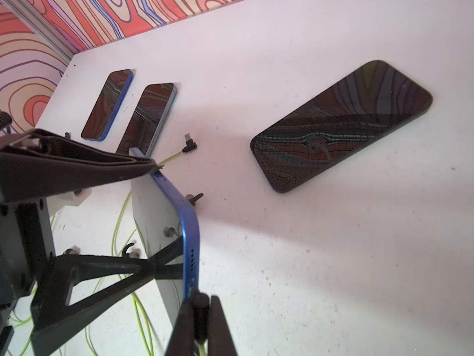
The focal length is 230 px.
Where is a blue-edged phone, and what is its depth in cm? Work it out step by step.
Position in the image: (119, 79)
Endpoints: (91, 140), (123, 70)
Span in pixels = sqrt((123 - 91)^2 + (140 - 70)^2) = 77 px
True span: about 14.8 cm
Depth = focal length * true span / span in pixels = 230 * 14.8 / 77 = 44.2 cm
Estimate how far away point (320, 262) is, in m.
0.191
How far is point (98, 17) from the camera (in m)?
0.557
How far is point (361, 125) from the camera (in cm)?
21.3
